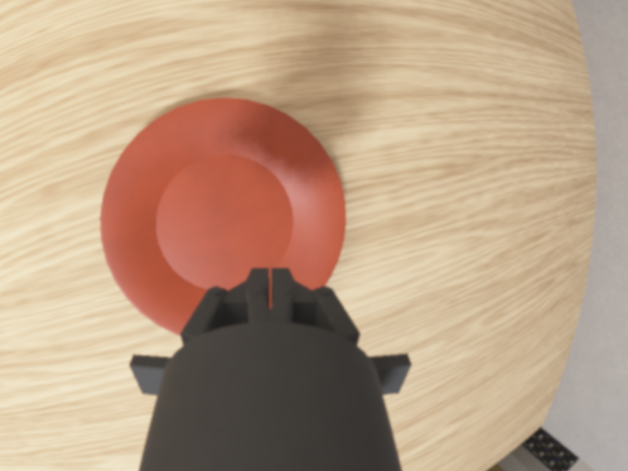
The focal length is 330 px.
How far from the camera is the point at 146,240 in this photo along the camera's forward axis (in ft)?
0.706

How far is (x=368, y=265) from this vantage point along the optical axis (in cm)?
29.6

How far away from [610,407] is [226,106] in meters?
0.852

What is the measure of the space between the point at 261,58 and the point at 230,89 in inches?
1.37

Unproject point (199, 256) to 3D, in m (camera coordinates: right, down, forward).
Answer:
(-0.085, 0.016, 0.235)

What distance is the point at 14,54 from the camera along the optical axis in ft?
0.491

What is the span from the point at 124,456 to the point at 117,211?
0.258m

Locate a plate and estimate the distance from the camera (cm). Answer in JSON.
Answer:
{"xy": [218, 206], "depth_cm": 23.3}

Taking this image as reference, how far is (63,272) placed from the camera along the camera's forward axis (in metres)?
0.200

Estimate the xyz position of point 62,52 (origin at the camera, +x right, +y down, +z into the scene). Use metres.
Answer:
(-0.179, -0.140, 0.167)

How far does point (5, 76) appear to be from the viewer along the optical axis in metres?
0.151

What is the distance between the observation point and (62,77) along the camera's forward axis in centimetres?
17.2

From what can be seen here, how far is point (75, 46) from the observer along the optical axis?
170 millimetres

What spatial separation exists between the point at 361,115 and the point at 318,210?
0.292 ft

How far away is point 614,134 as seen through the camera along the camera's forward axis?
391mm
